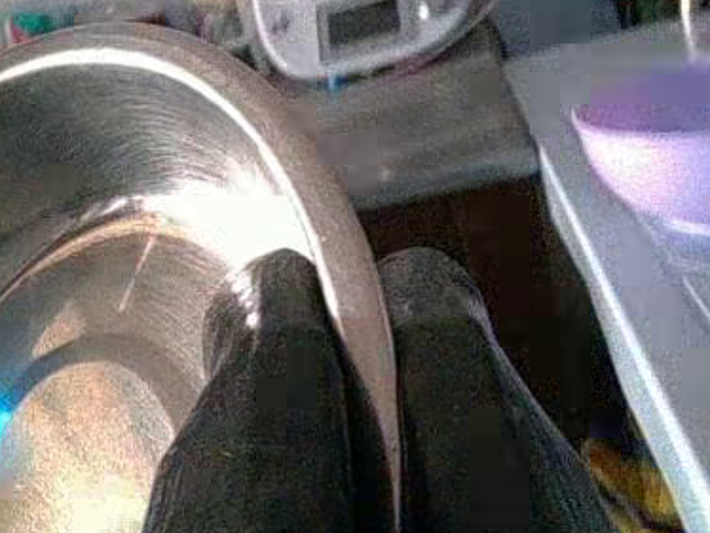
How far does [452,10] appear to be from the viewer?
2.893 feet

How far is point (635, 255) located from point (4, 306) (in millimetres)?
305

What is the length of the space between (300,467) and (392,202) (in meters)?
0.531

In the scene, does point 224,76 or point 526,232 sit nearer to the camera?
point 224,76

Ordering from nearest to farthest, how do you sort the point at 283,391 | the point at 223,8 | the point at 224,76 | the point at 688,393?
the point at 283,391 < the point at 224,76 < the point at 688,393 < the point at 223,8

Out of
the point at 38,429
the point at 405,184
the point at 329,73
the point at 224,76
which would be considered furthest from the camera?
the point at 329,73

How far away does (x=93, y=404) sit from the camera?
150 mm

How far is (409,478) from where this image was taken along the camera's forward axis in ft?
0.219

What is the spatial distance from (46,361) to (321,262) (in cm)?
10.3

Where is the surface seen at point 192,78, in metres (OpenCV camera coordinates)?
(-0.023, -0.027, 0.108)

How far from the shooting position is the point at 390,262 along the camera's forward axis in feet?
0.294

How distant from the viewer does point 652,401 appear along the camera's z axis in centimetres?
29.3

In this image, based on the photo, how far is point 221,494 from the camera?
60 mm

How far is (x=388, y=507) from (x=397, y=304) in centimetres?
2.1

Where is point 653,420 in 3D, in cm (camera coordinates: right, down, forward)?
(10.8, 5.6, 29.0)

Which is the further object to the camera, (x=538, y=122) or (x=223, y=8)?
(x=223, y=8)

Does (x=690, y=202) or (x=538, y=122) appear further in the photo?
(x=538, y=122)

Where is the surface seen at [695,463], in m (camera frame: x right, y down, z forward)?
(0.109, 0.064, 0.259)

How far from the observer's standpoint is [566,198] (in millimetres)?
458

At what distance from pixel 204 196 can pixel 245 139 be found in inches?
1.45

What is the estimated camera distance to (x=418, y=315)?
0.078m

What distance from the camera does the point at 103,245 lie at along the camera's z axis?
0.157m

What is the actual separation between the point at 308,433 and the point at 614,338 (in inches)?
11.81
